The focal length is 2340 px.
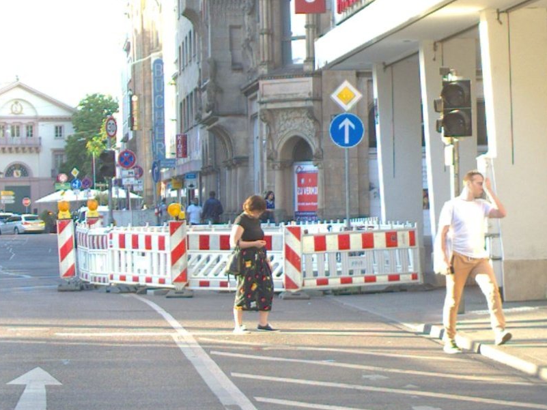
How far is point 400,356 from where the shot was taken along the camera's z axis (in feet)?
78.2

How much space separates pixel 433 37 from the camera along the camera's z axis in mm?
38676

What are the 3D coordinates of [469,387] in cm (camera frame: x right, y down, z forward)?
(170, 157, 2023)

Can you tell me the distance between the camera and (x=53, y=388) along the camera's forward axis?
19.4 m

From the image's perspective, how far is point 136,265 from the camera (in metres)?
40.5

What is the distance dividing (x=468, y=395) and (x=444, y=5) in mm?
14245

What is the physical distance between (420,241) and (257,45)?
42.3 meters

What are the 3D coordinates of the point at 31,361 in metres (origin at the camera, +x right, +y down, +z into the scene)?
(-2.36, 1.51, 22.75)

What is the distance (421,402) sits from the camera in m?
18.7

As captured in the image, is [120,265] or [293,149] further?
[293,149]

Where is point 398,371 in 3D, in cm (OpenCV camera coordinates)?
(117, 155, 2193)

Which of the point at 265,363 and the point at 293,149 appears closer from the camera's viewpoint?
the point at 265,363

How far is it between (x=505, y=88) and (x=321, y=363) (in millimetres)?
11376

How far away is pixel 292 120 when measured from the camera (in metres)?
69.5

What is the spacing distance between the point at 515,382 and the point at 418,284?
689 inches

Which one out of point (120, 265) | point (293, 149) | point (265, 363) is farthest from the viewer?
point (293, 149)

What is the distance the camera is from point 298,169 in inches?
2745

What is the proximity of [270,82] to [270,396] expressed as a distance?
56.5m

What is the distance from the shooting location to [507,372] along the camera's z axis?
71.9 feet

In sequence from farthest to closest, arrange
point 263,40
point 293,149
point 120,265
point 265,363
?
point 263,40 → point 293,149 → point 120,265 → point 265,363

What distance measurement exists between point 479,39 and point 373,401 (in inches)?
826

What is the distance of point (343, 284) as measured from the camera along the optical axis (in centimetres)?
3788
